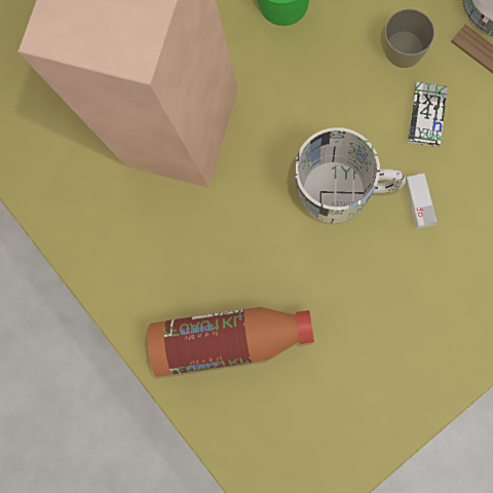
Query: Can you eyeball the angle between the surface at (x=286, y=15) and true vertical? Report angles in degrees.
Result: About 4°
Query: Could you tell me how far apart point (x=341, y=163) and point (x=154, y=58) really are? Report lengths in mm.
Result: About 284 millimeters
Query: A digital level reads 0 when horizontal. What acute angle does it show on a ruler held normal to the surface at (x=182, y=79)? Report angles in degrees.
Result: About 0°
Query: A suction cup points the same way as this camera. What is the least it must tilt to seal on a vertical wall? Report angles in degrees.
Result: About 79°
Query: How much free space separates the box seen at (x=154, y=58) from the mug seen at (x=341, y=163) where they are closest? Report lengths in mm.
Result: About 83 millimeters
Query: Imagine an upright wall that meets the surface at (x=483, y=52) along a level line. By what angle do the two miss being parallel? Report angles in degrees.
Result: About 90°
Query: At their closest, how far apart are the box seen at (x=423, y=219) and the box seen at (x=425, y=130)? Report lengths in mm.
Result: About 33 millimeters
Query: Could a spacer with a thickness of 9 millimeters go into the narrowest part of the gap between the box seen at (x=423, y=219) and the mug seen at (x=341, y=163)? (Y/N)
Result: Y
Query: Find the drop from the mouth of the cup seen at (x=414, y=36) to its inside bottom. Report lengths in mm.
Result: About 36 millimeters
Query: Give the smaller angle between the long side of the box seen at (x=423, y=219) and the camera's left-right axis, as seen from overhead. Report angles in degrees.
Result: About 79°
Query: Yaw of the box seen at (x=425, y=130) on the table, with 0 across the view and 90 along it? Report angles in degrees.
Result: About 80°
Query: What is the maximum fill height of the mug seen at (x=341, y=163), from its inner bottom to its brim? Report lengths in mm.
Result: About 81 millimeters
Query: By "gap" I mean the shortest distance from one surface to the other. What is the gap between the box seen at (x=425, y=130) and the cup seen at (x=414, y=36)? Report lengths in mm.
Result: About 19 millimeters
